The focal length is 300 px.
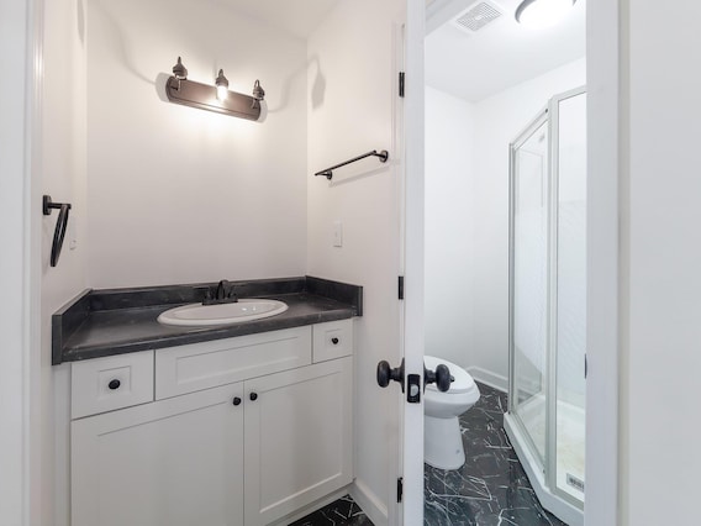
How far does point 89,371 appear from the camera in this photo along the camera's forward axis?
35.4 inches

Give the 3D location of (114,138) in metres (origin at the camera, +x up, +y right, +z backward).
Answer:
(0.57, -1.09, -1.37)

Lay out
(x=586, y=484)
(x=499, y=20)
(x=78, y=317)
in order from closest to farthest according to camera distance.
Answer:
1. (x=586, y=484)
2. (x=78, y=317)
3. (x=499, y=20)

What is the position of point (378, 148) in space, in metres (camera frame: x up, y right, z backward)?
(0.50, 0.12, -1.33)

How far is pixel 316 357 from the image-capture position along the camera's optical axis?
4.42ft

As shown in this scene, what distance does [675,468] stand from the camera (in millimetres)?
439

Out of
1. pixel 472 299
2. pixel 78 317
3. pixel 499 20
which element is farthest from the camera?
pixel 472 299

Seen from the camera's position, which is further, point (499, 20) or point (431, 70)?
point (431, 70)

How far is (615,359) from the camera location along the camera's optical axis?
21.3 inches

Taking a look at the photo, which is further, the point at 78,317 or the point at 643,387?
the point at 78,317

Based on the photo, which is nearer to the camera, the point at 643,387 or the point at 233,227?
the point at 643,387

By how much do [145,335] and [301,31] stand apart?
1889 millimetres

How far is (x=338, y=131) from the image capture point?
162 cm

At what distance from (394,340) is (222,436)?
0.75 m

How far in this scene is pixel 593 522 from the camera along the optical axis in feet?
1.91

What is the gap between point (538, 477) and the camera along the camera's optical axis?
149 centimetres

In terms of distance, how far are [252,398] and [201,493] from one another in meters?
0.35

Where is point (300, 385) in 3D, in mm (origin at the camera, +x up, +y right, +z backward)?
(-532, -218, -1302)

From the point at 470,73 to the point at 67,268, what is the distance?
8.71 feet

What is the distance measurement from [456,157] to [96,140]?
8.04 ft

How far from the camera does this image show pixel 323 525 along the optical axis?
4.30 ft

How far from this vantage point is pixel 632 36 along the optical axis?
1.60 ft

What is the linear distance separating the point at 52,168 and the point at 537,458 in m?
2.37
